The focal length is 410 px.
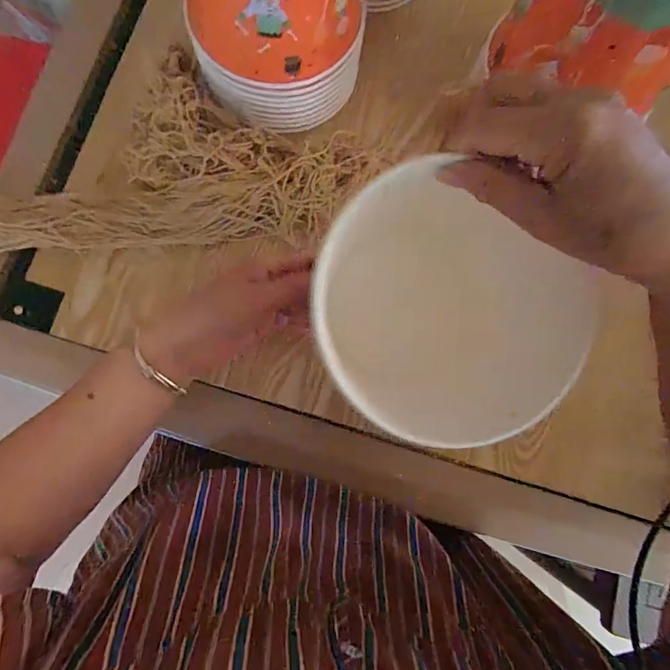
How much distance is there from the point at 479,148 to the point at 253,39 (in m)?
0.23

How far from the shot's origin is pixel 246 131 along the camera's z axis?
0.40 metres

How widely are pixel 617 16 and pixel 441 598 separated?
41.1cm

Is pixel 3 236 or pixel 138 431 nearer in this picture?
pixel 138 431

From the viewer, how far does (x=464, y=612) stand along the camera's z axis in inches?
11.01

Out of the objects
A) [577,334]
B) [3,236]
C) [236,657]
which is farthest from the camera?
[3,236]

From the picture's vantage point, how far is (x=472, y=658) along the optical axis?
9.56 inches

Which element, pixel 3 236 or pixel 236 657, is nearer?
pixel 236 657

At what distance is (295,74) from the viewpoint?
360 mm

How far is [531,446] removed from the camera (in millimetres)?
387

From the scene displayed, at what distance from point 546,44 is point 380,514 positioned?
0.41 metres

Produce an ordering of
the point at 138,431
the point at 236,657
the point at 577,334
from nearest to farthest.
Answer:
the point at 236,657 < the point at 577,334 < the point at 138,431

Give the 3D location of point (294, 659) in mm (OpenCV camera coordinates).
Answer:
(-21, 170, 214)

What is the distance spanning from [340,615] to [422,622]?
0.05m

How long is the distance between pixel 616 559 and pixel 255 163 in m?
0.51

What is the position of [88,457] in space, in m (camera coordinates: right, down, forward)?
(-0.181, 0.089, 0.299)

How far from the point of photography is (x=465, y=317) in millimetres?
307

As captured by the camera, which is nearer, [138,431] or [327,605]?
[327,605]

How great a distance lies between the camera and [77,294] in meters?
0.40

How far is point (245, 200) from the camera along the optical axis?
1.270ft

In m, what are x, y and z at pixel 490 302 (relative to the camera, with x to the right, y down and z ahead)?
(0.111, -0.023, 0.293)

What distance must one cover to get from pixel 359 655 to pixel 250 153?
39.7 centimetres

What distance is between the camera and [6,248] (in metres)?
0.39
